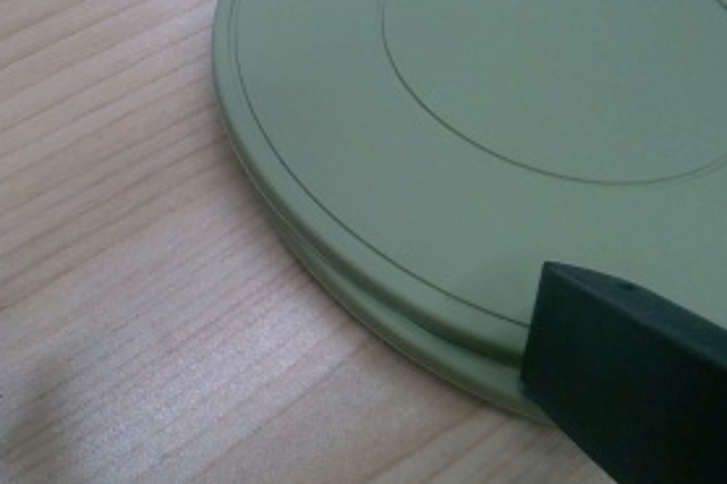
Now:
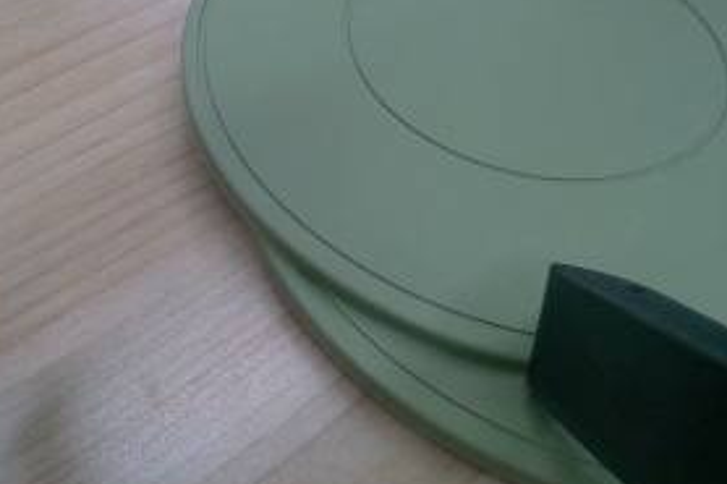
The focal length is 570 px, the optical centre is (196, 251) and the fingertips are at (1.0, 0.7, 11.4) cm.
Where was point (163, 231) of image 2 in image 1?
[170, 187]
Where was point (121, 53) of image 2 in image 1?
[122, 19]
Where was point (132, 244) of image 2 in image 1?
[140, 200]
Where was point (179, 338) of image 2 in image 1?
[189, 288]
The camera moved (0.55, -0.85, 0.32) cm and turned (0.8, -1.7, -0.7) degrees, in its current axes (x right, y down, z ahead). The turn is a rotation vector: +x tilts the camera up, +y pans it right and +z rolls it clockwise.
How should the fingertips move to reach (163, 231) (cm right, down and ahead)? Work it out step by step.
Same point in image 1: (170, 187)
Lens distortion: small
Corrected for the turn = (170, 187) rotated by (-0.8, 1.7, 0.7) degrees = (188, 195)
Disparity in y = 195 − 231 = -36 px
Pixels from centre = 195 − 251 = -56 px
Depth = (focal length × move down − pixels from centre × move ahead) / disparity = (570 × (-0.85) − (-56) × 0.32) / (-36) = (-484.5 − (-17.92)) / (-36) = -466.58 / (-36) = 13.0 cm
Right of the camera = (x − centre x) × depth / focal length = (163 − 196) × 13.0 / 570 = -0.8 cm
Down from the camera = (y − centre y) × depth / focal length = (231 − 251) × 13.0 / 570 = -0.5 cm
From the fingertips = (right, down, depth) − fingertips = (-0.8, -0.5, 13.0) − (1.0, 0.7, 11.4) = (-1.8, -1.2, 1.6) cm
Is that point where the fingertips would close? no
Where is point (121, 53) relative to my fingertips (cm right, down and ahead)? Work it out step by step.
Same point in image 1: (122, 19)
Lens distortion: small
Corrected for the turn = (122, 19) rotated by (-0.8, 1.7, 0.7) degrees = (142, 28)
Disparity in y = 28 − 53 = -25 px
Pixels from centre = 28 − 251 = -223 px
Depth = (focal length × move down − pixels from centre × move ahead) / disparity = (570 × (-0.85) − (-223) × 0.32) / (-25) = (-484.5 − (-71.36)) / (-25) = -413.14 / (-25) = 16.5 cm
Right of the camera = (x − centre x) × depth / focal length = (121 − 196) × 16.5 / 570 = -2.2 cm
Down from the camera = (y − centre y) × depth / focal length = (53 − 251) × 16.5 / 570 = -5.7 cm
From the fingertips = (right, down, depth) − fingertips = (-2.2, -5.7, 16.5) − (1.0, 0.7, 11.4) = (-3.2, -6.4, 5.1) cm
Is that point where the fingertips would close? no
